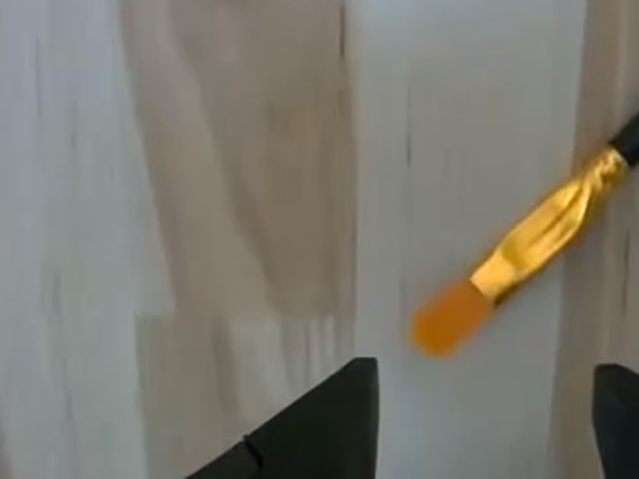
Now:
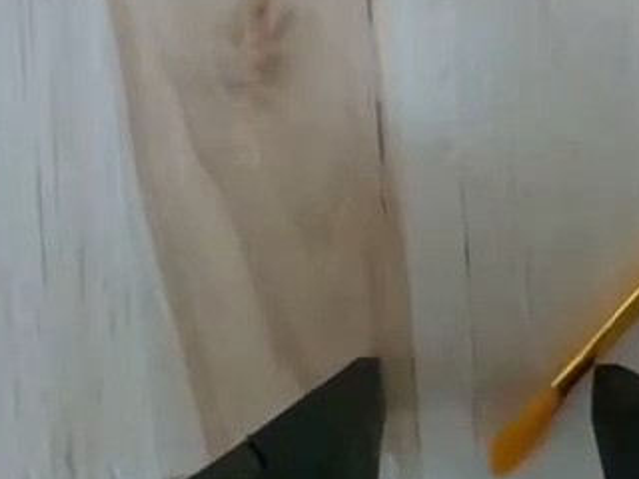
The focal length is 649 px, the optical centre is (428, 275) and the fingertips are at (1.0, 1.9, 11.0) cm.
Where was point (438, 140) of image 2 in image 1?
[391, 46]
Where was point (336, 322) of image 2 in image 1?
[292, 200]
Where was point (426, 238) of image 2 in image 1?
[374, 136]
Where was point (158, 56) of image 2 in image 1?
out of view
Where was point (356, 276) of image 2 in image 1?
[312, 161]
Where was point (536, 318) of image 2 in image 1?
[463, 212]
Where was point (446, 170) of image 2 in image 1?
[396, 74]
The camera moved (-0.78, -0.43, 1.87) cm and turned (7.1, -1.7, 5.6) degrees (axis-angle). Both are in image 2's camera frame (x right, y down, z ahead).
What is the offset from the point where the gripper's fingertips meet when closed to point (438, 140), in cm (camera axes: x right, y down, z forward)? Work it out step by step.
Match in image 1: (391, 46)
Lens distortion: small
Without the rotation = (391, 46) rotated by (-7.1, 1.7, -5.6) degrees = (394, 137)
Parallax in x = 394 - 438 = -44 px
Pixels from centre = 394 - 428 = -34 px
Depth = (focal length * move right - pixels from centre * move ahead) / parallax = (649 * (-0.78) - (-34) * 1.87) / (-44) = (-506.22 - (-63.58)) / (-44) = -442.64 / (-44) = 10.1 cm
Right of the camera = (x - centre x) * depth / focal length = (438 - 428) * 10.1 / 649 = 0.2 cm
Down from the camera = (y - centre y) * depth / focal length = (140 - 275) * 10.1 / 649 = -2.1 cm
From the fingertips = (right, down, depth) - fingertips = (0.2, -2.1, 10.1) - (1.0, 1.9, 11.0) = (-0.8, -4.0, -0.9) cm
Between the fingers? no
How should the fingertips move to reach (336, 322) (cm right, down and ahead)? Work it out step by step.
Match in image 1: (292, 200)
Lens distortion: small
Without the rotation = (292, 200) rotated by (-7.1, 1.7, -5.6) degrees = (310, 293)
Parallax in y = 293 - 322 = -29 px
Pixels from centre = 293 - 275 = 18 px
Depth = (focal length * move down - pixels from centre * move ahead) / parallax = (649 * (-0.43) - 18 * 1.87) / (-29) = (-279.07 - 33.66) / (-29) = -312.73 / (-29) = 10.8 cm
Right of the camera = (x - centre x) * depth / focal length = (336 - 428) * 10.8 / 649 = -1.5 cm
Down from the camera = (y - centre y) * depth / focal length = (322 - 275) * 10.8 / 649 = 0.8 cm
From the fingertips = (right, down, depth) - fingertips = (-1.5, 0.8, 10.8) - (1.0, 1.9, 11.0) = (-2.5, -1.1, -0.2) cm
Between the fingers? maybe
